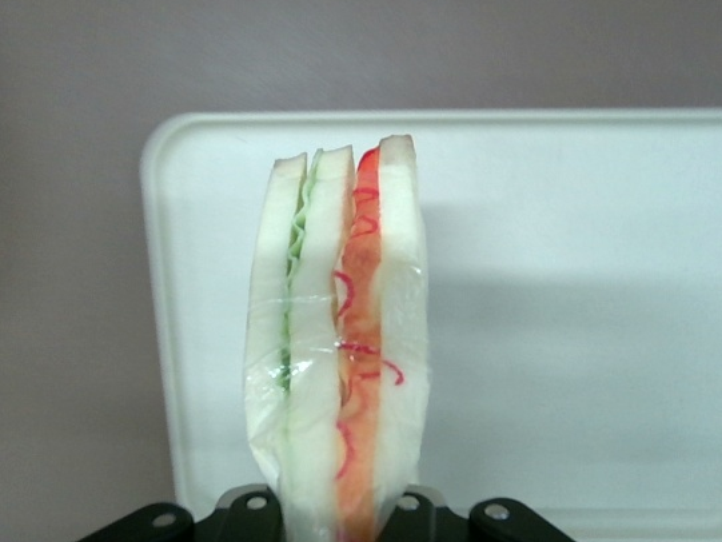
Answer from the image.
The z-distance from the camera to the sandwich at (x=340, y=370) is 4.8 inches.
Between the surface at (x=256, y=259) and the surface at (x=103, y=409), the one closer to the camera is the surface at (x=256, y=259).
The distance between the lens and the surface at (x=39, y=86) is 11.8 inches.
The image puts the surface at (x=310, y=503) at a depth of 4.3 inches.
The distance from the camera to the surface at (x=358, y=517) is 4.3 inches.
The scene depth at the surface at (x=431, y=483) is 12.9 inches.
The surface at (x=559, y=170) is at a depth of 11.4 inches.
